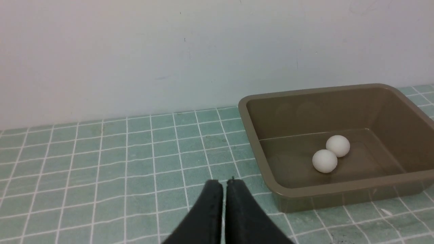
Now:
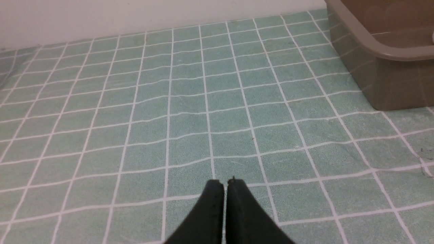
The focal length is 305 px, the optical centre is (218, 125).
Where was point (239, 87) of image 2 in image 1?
[183, 186]
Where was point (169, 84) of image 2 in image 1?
[125, 182]
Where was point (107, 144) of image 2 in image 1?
out of view
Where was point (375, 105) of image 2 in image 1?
[279, 208]
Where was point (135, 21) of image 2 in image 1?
[93, 111]
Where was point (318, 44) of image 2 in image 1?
[243, 143]
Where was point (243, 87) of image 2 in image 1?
[186, 186]
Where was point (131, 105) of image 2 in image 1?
[92, 204]
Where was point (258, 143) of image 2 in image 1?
hidden
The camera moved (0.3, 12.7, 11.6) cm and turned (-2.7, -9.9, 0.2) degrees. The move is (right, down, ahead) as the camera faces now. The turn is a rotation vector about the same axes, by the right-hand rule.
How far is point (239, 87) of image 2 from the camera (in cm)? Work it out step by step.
Match in image 1: (183, 186)
Lens distortion: small
Corrected for the turn = (183, 186) rotated by (2.7, 9.9, -0.2) degrees = (236, 171)
Disparity in y = 171 - 87 = 84 px
Pixels from centre = 171 - 125 = 46 px
Depth = (focal length · move down - pixels from centre · move ahead) / disparity = (305 · 12.7 - 46 · 11.6) / 84 = (3873.5 - 533.6) / 84 = 3339.9 / 84 = 39.8 cm
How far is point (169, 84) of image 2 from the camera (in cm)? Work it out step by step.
Match in image 1: (125, 182)
Lens distortion: small
Corrected for the turn = (125, 182) rotated by (2.7, 9.9, -0.2) degrees = (181, 166)
Disparity in y = 166 - 84 = 82 px
Pixels from centre = 166 - 125 = 41 px
Depth = (focal length · move down - pixels from centre · move ahead) / disparity = (305 · 12.7 - 41 · 11.6) / 82 = (3873.5 - 475.6) / 82 = 3397.9 / 82 = 41.4 cm
